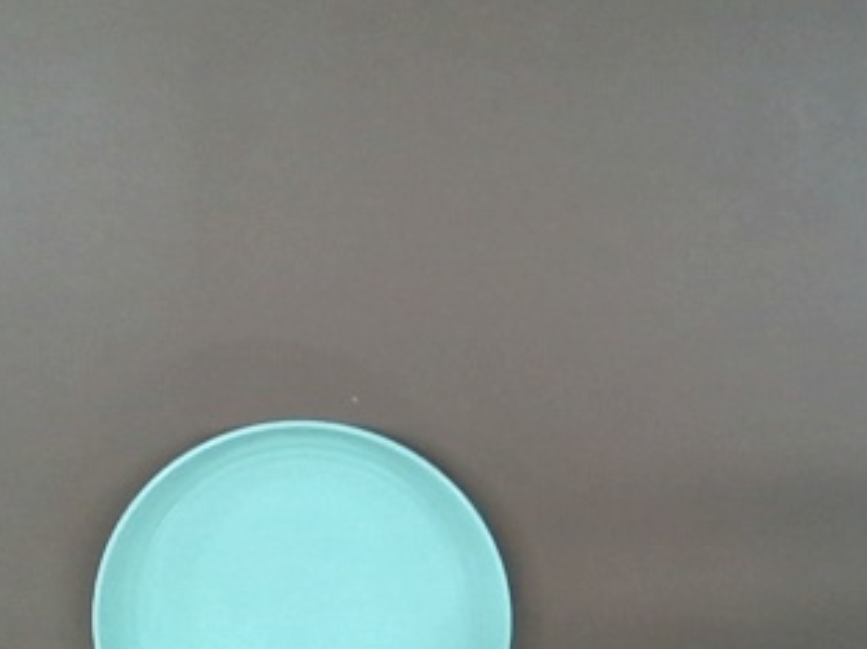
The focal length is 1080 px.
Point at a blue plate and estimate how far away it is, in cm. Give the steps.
Pixel: (302, 594)
Edge pixels: (93, 621), (508, 621)
Size in the image = 508 - 93 = 415 px
Actual size ≈ 19.8 cm
Distance from the camera = focal length × actual size / size in the image = 1080 × 19.8 / 415 = 51.5 cm
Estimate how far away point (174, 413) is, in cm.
52.1
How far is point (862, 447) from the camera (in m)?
0.529
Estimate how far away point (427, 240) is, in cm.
51.0
